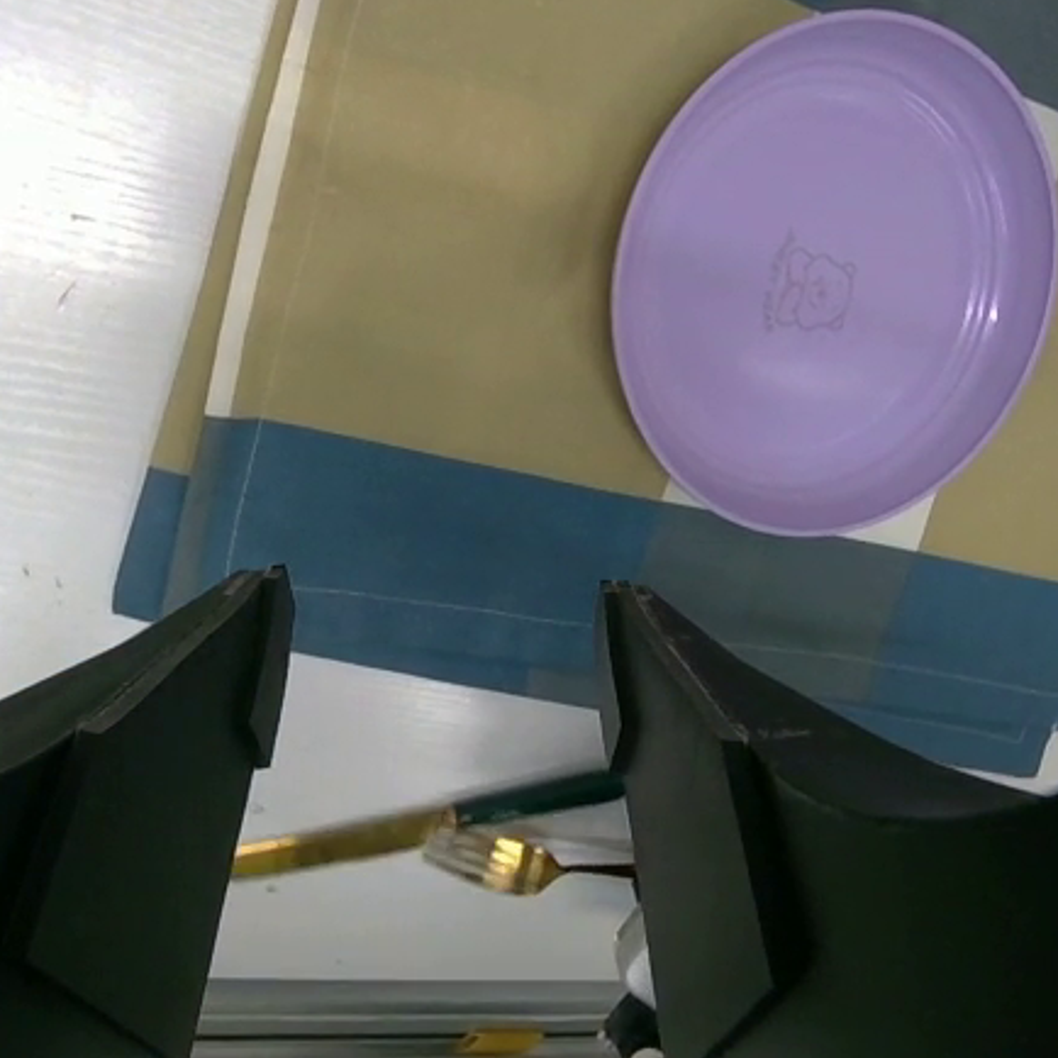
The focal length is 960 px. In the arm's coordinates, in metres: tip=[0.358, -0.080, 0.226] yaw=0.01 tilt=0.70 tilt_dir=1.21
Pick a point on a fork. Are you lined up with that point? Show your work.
Fork: pixel (510, 866)
Spot straight below the gripper: (289, 403)
Offset right in the picture ≈ 0.090 m
Offset up in the picture ≈ -0.212 m
Picture right, in the arm's axes = (cos(yaw), sin(yaw)) = (cos(0.01), sin(0.01)) = (1.000, 0.010)
Picture up, in the arm's axes = (-sin(yaw), cos(yaw)) = (-0.010, 1.000)
Move = offset right * picture right + offset up * picture up = 0.090 * (1.000, 0.010) + (-0.212) * (-0.010, 1.000) = (0.092, -0.211) m
Goal = tip + move = (0.358, -0.080) + (0.092, -0.211) = (0.450, -0.291) m
Length of the move = sqrt(0.092^2 + (-0.211)^2) = 0.230 m
Lined up (within 0.02 m)? 0.230 >= 0.02, so no
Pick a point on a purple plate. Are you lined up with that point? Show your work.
Purple plate: pixel (842, 232)
Spot straight below the gripper: (289, 403)
Offset right in the picture ≈ 0.222 m
Offset up in the picture ≈ 0.063 m
Picture right, in the arm's axes = (cos(yaw), sin(yaw)) = (cos(0.01), sin(0.01)) = (1.000, 0.010)
Picture up, in the arm's axes = (-sin(yaw), cos(yaw)) = (-0.010, 1.000)
Move = offset right * picture right + offset up * picture up = 0.222 * (1.000, 0.010) + 0.063 * (-0.010, 1.000) = (0.221, 0.065) m
Goal = tip + move = (0.358, -0.080) + (0.221, 0.065) = (0.579, -0.015) m
Length of the move = sqrt(0.221^2 + 0.065^2) = 0.230 m
Lined up (within 0.02 m)? 0.230 >= 0.02, so no
